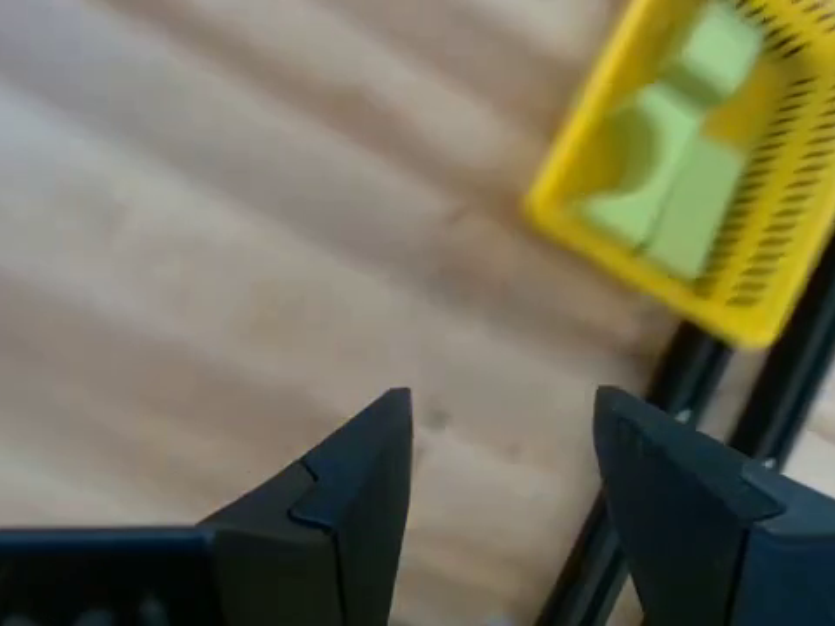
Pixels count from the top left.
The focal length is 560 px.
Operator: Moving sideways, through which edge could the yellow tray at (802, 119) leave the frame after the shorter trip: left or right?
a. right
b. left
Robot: a. right
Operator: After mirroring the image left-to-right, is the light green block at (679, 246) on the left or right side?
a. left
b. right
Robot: a. left
